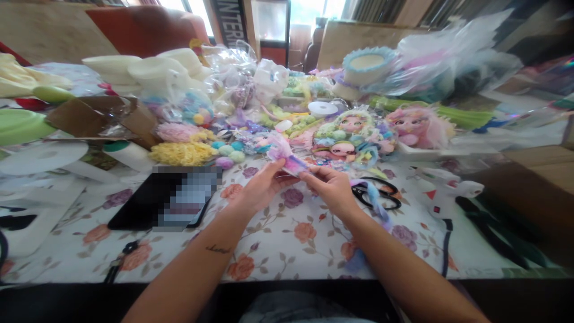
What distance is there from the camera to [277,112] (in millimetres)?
435

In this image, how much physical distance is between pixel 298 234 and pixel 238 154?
25.9cm

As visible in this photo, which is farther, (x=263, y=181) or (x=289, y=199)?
(x=289, y=199)

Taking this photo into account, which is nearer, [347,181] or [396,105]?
[347,181]

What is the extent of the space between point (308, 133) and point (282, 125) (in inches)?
3.27

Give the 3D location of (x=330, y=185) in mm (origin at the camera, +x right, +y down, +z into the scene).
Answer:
(64, 47, 221)

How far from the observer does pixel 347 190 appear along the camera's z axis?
0.22 metres

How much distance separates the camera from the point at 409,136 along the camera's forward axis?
342mm

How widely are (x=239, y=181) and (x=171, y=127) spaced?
20.6cm

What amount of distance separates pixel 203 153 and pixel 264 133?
16.4 centimetres

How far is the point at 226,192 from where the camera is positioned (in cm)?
29.3

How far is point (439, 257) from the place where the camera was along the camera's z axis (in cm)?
24.2

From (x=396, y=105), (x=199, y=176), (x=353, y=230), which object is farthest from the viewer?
(x=396, y=105)

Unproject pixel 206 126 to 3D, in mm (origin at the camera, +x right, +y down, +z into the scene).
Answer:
(-233, -136, 396)

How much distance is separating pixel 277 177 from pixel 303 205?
94 mm

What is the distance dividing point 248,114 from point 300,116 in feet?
0.55

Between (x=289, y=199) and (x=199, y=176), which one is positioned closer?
(x=289, y=199)

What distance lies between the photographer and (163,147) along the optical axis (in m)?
0.29

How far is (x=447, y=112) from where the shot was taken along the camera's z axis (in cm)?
38.1

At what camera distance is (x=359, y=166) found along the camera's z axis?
357mm

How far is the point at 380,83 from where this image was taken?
1.320 ft

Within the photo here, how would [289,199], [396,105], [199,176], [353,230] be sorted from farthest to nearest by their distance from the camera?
[396,105] → [199,176] → [289,199] → [353,230]

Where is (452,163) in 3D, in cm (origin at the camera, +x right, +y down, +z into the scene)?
(44.1, 0.4, 37.8)
